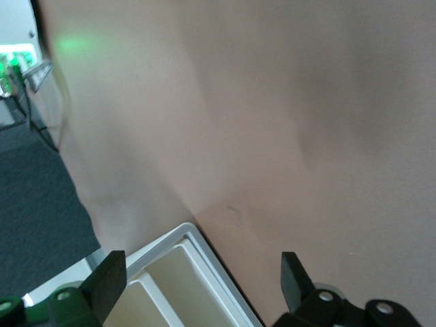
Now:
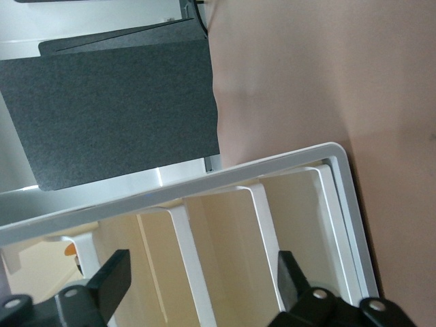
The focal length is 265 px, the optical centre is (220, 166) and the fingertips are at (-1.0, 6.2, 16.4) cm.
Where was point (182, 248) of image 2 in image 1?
out of view
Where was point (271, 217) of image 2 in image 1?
[166, 300]
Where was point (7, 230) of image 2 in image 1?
out of view
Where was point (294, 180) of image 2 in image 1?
[170, 259]
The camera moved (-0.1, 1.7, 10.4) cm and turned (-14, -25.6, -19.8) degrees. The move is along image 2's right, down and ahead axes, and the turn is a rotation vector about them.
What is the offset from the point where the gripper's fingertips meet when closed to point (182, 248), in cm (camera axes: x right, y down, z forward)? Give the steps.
Same point in image 1: out of view, so can't triangulate
Estimated depth ~ 20.4 cm
Right of the camera = (x - centre x) * depth / focal length = (182 - 220) * 20.4 / 265 = -2.9 cm
Down from the camera = (y - centre y) * depth / focal length = (248 - 166) * 20.4 / 265 = 6.3 cm
From the fingertips = (right, down, depth) - fingertips = (-2.9, 6.3, 20.4) - (-1.0, 6.2, 16.4) = (-1.9, 0.1, 4.0) cm
Between the fingers? no
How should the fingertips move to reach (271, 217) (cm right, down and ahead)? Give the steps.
Same point in image 1: (166, 300)
Lens distortion: small, but the parallax is too slight for a reliable depth
Estimated depth ~ 21.9 cm
Right of the camera = (x - centre x) * depth / focal length = (271 - 220) * 21.9 / 265 = 4.2 cm
Down from the camera = (y - centre y) * depth / focal length = (217 - 166) * 21.9 / 265 = 4.2 cm
From the fingertips = (right, down, depth) - fingertips = (4.2, 4.2, 21.9) - (-1.0, 6.2, 16.4) = (5.2, -2.0, 5.5) cm
Between the fingers? no
